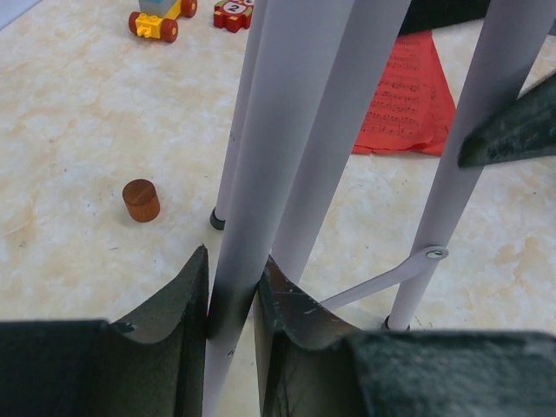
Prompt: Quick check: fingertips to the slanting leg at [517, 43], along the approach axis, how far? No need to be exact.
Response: 7 mm.

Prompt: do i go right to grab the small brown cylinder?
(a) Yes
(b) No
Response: b

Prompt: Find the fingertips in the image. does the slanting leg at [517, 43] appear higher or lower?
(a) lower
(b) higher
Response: b

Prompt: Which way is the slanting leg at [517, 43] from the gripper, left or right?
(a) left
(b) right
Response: b

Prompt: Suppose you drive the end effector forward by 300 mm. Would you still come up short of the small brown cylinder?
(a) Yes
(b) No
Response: b

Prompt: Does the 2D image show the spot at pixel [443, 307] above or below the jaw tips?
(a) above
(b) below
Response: b

